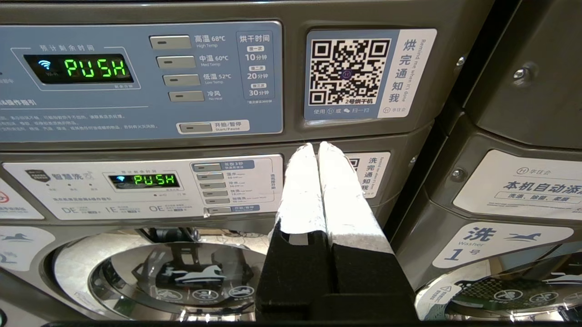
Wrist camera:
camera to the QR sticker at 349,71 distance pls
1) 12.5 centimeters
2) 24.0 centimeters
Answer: 2
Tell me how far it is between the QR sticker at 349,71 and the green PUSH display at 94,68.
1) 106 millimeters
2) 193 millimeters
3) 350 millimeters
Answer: 2
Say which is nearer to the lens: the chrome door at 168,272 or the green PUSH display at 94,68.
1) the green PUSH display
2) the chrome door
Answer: 1
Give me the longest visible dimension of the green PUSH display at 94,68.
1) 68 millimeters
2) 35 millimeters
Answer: 1
